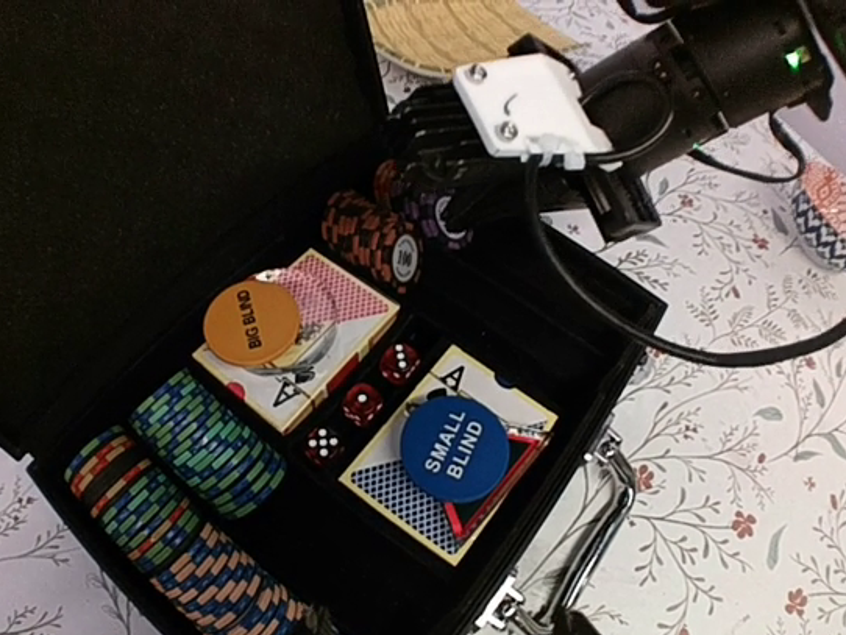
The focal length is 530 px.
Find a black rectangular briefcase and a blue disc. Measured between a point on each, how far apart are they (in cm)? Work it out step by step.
Black rectangular briefcase: pixel (150, 152), depth ≈ 21.2 cm
Blue disc: pixel (454, 443), depth ≈ 22.9 cm
Difference across the image ≈ 19.7 cm
Depth difference = 22.9 − 21.2 = 1.7 cm
Distance = √(difference across the image² + depth difference²) = √(19.7² + 1.7²) = 19.8 cm
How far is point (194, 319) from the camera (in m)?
0.24
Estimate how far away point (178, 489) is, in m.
0.21
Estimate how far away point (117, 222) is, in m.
0.21
